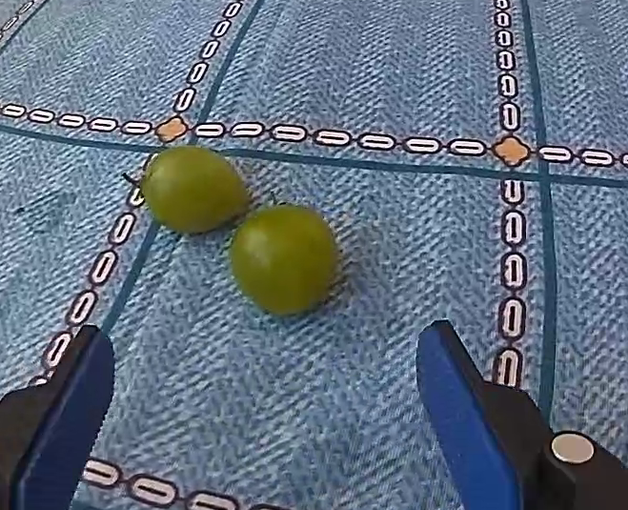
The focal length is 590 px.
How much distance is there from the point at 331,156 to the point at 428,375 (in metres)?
0.10

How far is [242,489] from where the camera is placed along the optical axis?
13.8cm

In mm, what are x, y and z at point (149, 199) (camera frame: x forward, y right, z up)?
(176, -51, 17)

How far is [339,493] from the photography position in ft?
0.45

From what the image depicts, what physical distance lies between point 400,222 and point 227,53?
11.4 cm

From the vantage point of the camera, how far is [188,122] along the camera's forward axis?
0.717 feet

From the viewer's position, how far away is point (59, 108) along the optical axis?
0.23 meters

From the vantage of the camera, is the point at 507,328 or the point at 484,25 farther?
the point at 484,25

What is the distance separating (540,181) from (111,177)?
15.1cm

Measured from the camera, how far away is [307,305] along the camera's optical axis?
0.16m

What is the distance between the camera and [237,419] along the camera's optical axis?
14.9cm

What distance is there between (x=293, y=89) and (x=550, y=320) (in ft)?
0.42

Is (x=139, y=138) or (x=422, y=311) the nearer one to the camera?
(x=422, y=311)

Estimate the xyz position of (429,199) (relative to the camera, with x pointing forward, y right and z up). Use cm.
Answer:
(18.5, 3.7, 1.7)

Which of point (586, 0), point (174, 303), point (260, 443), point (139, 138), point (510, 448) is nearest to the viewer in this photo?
point (510, 448)

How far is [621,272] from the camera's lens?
0.528 ft

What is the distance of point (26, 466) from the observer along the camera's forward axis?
0.242 feet

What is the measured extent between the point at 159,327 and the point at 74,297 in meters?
0.03

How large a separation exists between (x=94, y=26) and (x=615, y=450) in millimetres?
281

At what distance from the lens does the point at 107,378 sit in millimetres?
110

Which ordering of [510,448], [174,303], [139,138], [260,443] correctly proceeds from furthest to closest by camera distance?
[139,138] > [174,303] > [260,443] > [510,448]

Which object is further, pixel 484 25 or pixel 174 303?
pixel 484 25

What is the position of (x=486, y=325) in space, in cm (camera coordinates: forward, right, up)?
(15.8, 4.8, -2.0)
